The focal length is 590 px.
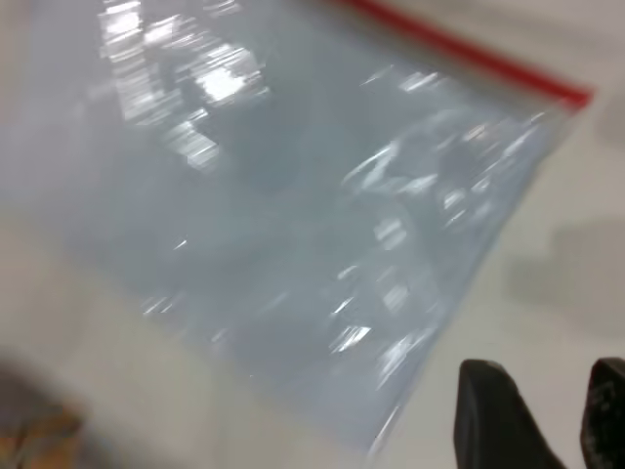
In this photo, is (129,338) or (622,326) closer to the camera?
(622,326)

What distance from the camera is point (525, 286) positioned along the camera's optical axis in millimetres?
294

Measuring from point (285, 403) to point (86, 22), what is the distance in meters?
0.263

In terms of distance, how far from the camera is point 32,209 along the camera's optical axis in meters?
0.416

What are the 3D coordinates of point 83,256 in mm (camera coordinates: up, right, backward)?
(-11, -151, -404)

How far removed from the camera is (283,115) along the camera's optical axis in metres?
0.324

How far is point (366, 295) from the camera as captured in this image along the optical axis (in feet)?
1.076

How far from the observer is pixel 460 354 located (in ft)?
1.032

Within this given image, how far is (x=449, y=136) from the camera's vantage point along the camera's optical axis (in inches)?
11.54

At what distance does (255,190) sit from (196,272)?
69mm

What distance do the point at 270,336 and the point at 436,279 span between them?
0.108m

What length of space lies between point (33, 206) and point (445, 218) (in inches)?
11.16

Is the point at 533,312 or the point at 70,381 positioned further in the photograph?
the point at 70,381

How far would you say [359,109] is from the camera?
1.008ft

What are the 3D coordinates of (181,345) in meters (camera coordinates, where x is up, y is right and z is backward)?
(-0.069, -0.082, -0.387)

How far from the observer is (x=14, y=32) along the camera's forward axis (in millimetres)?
394

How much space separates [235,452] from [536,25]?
0.303 m

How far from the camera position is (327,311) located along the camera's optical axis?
34.0 cm

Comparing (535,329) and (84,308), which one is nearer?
(535,329)

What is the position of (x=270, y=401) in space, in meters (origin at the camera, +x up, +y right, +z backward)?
(-0.100, -0.023, -0.370)

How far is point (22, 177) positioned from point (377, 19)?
10.51 inches
